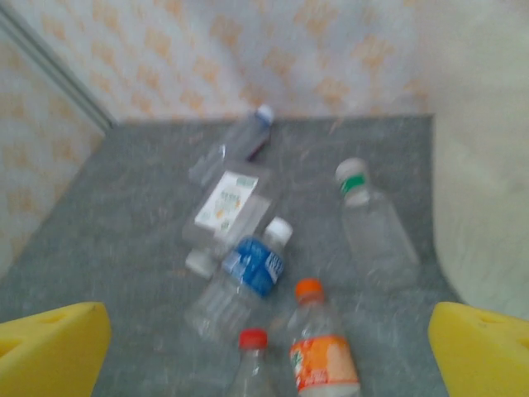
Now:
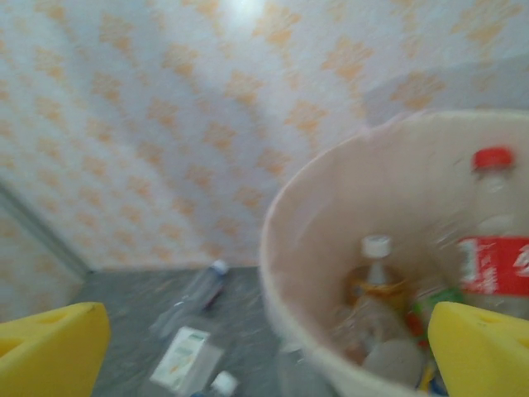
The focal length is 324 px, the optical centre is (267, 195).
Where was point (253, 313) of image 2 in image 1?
[305, 166]
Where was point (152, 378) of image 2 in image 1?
[196, 220]
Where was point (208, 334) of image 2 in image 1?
[258, 180]
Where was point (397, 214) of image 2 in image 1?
out of view
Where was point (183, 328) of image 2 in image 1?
[227, 173]
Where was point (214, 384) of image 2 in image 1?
[268, 229]
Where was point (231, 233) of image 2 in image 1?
[281, 74]
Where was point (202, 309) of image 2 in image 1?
[245, 158]
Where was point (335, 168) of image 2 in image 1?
out of view
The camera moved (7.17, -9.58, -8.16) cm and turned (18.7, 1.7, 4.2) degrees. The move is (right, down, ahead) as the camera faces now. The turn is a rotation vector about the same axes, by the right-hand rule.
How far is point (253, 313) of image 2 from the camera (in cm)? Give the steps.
Same point in image 1: (305, 166)
Lens distortion: small
With the camera's turn undone = (305, 166) rotated by (-18.7, -1.7, -4.2) degrees = (298, 271)
Shift in x = 298 - 253 = 45 px
Pixels from centre = 298 - 267 = 31 px
Depth = (focal length * move right - pixels from centre * move ahead) / shift = (324 * 7.17 - 31 * (-8.16)) / 45 = (2323.08 - (-252.96)) / 45 = 2576.04 / 45 = 57.2 cm
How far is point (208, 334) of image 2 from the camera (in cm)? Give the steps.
Same point in image 1: (258, 180)
Lens distortion: small
With the camera's turn undone = (258, 180) rotated by (-18.7, -1.7, -4.2) degrees = (251, 289)
Shift in y = 289 - 334 = -45 px
Pixels from centre = 289 - 195 = 94 px
Depth = (focal length * move down - pixels from centre * move ahead) / shift = (324 * (-9.58) - 94 * (-8.16)) / (-45) = (-3103.92 - (-767.04)) / (-45) = -2336.88 / (-45) = 51.9 cm
